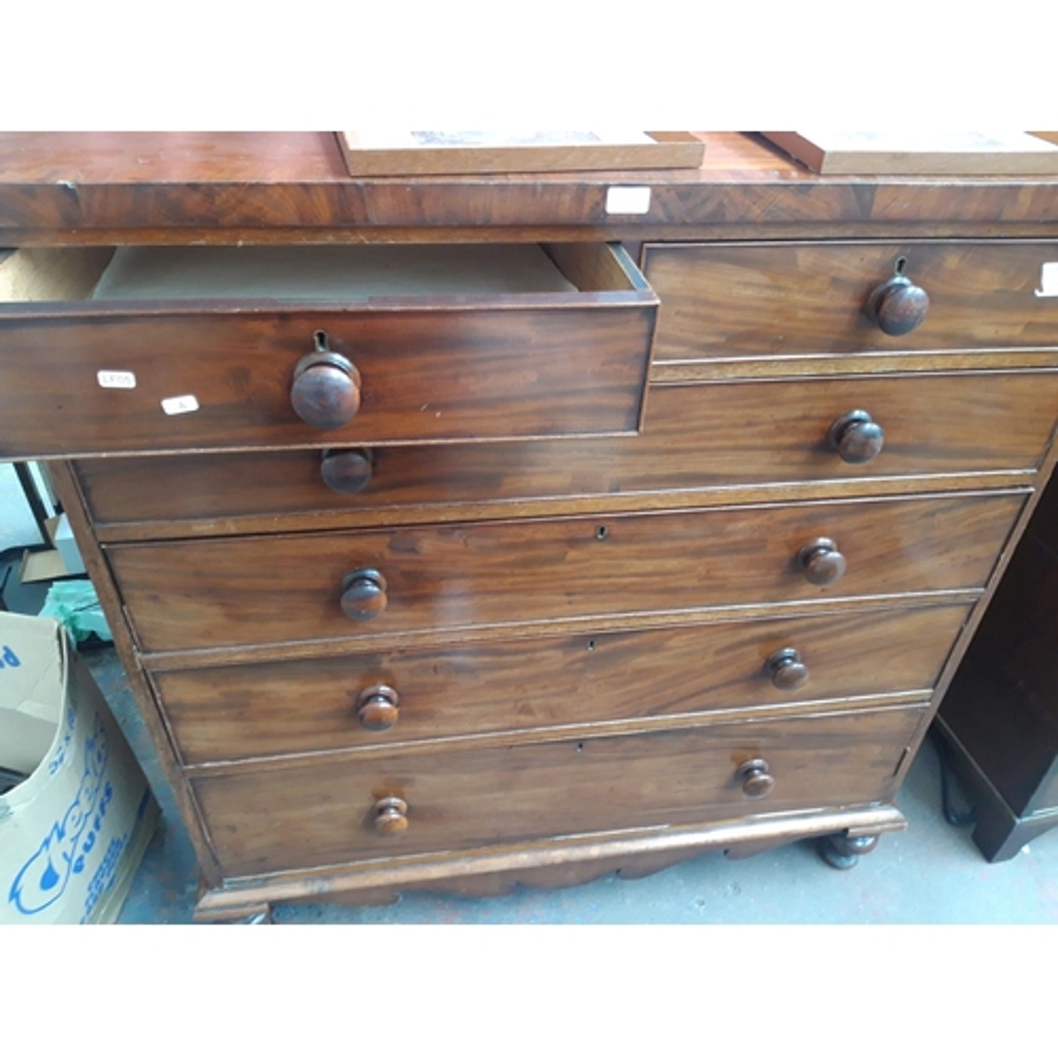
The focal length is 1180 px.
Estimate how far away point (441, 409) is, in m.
1.055
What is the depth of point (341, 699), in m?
1.433
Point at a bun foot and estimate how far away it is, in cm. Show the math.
Pixel: (845, 849)
Edge pixels: (819, 855), (877, 843)
Size in pixels = √((877 − 819)² + (855 − 843)²) = 59 px
Physical size ≈ 9.1 cm
Depth = focal length × physical size ÷ size in pixels = 1180 × 9.1 ÷ 59 = 182.0 cm
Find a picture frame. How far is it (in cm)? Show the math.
Pixel: (515, 153)
Edge pixels: (345, 153), (701, 149)
Size in pixels = √((701 − 345)² + (153 − 149)²) = 356 px
Physical size ≈ 32.9 cm
Depth = focal length × physical size ÷ size in pixels = 1180 × 32.9 ÷ 356 = 109.1 cm
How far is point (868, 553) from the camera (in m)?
1.446
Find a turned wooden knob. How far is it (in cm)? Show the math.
Pixel: (324, 388)
Edge pixels: (320, 333), (329, 428)
Size in pixels = √((329 − 320)² + (428 − 333)²) = 95 px
Physical size ≈ 8.1 cm
Depth = focal length × physical size ÷ size in pixels = 1180 × 8.1 ÷ 95 = 100.6 cm
